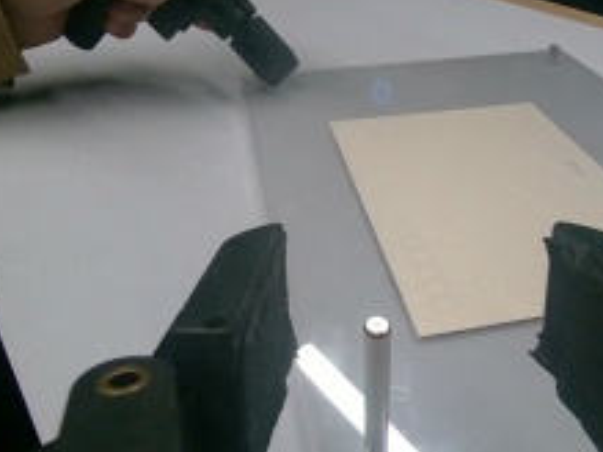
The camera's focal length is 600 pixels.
Estimate how far from the lens the point at [535, 395] is. Roughly is fine.
I'd say 192 millimeters.
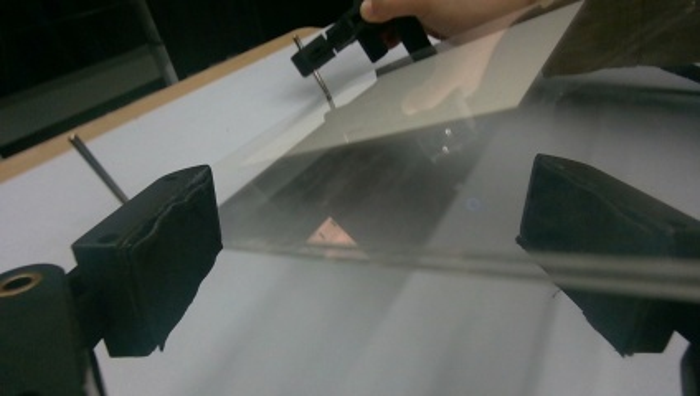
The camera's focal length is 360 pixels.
Estimate how far from the lens the point at [415, 362] is. Roughly is fine.
I'd say 161 millimeters.
